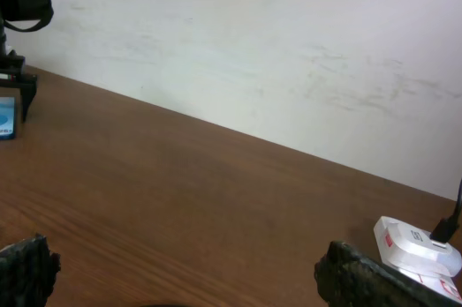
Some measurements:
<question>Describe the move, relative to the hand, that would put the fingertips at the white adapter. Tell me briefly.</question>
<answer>0.269m right, 0.177m down and 0.171m forward to reach the white adapter.</answer>
